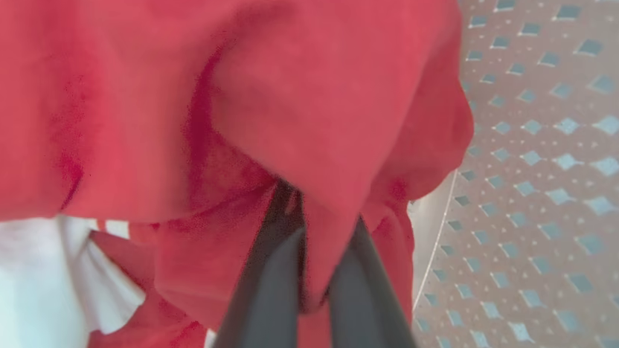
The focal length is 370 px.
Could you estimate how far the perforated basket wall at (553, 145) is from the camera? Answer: 117 millimetres
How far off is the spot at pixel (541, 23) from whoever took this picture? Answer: 105 millimetres
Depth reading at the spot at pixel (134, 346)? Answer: 149 millimetres
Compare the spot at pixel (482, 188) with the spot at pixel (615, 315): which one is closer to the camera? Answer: the spot at pixel (615, 315)
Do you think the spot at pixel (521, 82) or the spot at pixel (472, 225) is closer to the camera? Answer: the spot at pixel (521, 82)
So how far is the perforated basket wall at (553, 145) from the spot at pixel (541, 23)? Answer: 40 millimetres
